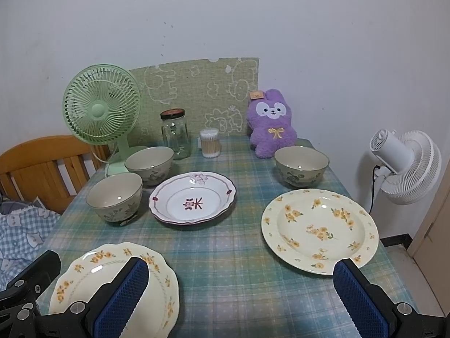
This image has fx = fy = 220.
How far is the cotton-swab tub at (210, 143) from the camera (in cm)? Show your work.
True size ≈ 8.6 cm
Opposite edges: (209, 128), (209, 158)
Size in the image = 158 - 128 = 30 px
Depth = focal length × true size / size in the image = 220 × 8.6 / 30 = 63.1 cm
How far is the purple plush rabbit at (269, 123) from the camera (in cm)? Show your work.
True size ≈ 12.7 cm
Opposite edges: (249, 128), (291, 118)
Size in the image = √((291 - 249)² + (128 - 118)²) = 43 px
Depth = focal length × true size / size in the image = 220 × 12.7 / 43 = 65.0 cm
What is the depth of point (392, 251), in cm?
116.3
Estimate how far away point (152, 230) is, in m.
0.398
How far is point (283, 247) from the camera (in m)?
0.318
